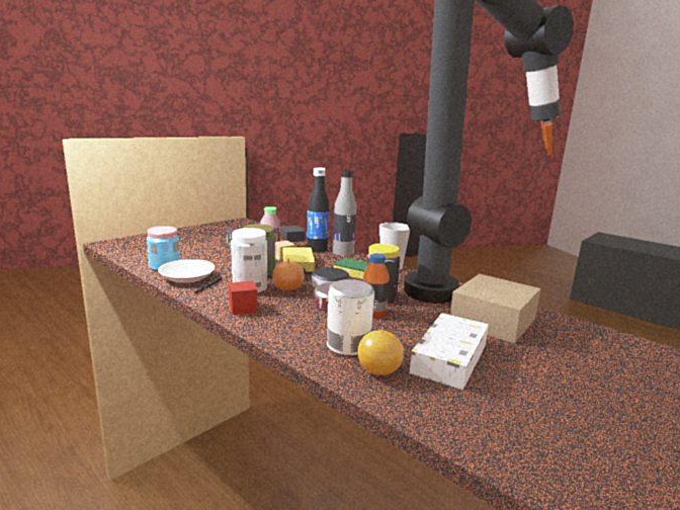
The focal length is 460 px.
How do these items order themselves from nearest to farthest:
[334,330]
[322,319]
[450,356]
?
[450,356]
[334,330]
[322,319]

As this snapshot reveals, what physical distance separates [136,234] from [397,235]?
31.54 inches

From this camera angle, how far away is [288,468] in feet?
5.313

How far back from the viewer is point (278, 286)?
0.999m

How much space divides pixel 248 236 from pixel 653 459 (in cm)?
74.2

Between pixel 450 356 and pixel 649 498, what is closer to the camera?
pixel 649 498

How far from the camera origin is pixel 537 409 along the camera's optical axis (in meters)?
0.647

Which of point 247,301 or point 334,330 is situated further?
point 247,301

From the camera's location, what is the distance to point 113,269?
115.8cm

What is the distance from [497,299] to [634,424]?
290mm

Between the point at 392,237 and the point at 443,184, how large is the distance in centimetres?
24.9

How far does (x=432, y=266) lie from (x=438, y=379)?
33.8cm

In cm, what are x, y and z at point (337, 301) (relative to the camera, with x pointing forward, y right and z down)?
(73.5, -0.4, 7.4)

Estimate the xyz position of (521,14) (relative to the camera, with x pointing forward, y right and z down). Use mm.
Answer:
(921, 359, -475)

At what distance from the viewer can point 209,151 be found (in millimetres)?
1510

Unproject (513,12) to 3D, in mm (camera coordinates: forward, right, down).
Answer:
(913, 340, -475)

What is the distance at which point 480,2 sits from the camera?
35.50 inches

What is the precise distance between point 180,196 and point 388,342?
102.7cm

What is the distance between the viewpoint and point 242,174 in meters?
1.627

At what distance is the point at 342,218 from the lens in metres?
1.254

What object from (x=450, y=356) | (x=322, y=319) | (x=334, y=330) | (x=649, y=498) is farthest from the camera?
(x=322, y=319)

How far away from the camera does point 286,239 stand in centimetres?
138.3
